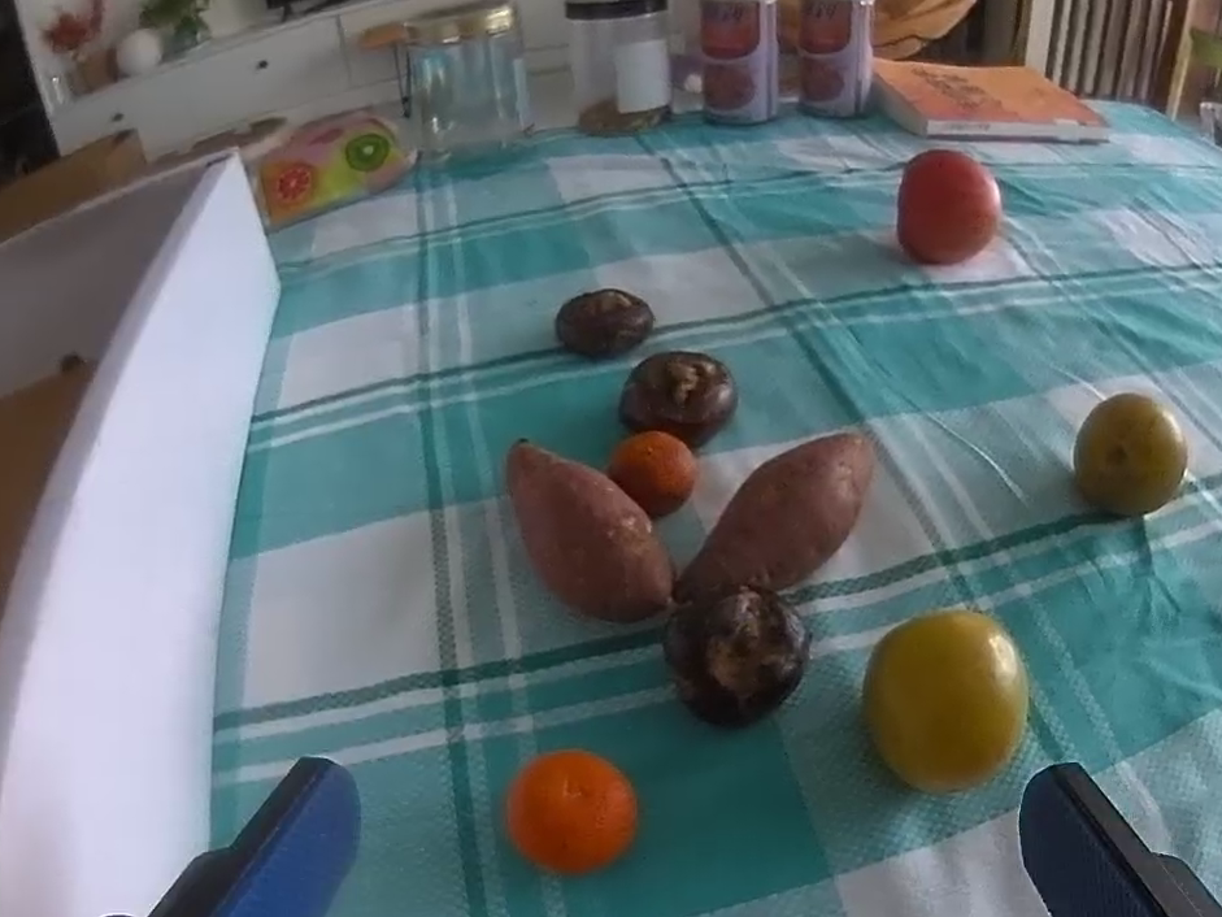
**What's smaller in real life, the dark round fruit at (734, 648) or the red apple at (951, 208)?**
the dark round fruit

**Seen from the camera, does the yellow-green fruit at (943, 700) appear farther or closer than the red apple at (951, 208)?**
closer

**The red apple at (951, 208) is fixed in place. Closer to the camera or farther from it: which way does the dark round fruit at (734, 648) have to go to reach it?**
farther

**Given the dark round fruit at (734, 648), is the yellow-green fruit at (943, 700) left or right of it in the image?**
right

**Compared with the dark round fruit at (734, 648), is the red apple at (951, 208) on the right or the left in the picture?**
right

